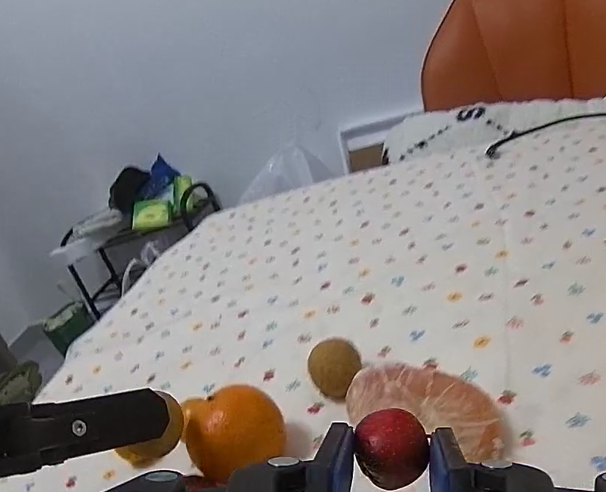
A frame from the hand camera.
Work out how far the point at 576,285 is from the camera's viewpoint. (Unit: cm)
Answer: 25.5 cm
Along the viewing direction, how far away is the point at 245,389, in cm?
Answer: 22.8 cm
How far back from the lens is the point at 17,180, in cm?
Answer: 224.2 cm
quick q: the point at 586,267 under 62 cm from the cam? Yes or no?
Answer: yes
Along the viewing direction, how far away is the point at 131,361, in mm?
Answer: 366 mm
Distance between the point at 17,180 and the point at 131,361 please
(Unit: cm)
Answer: 222.9 cm
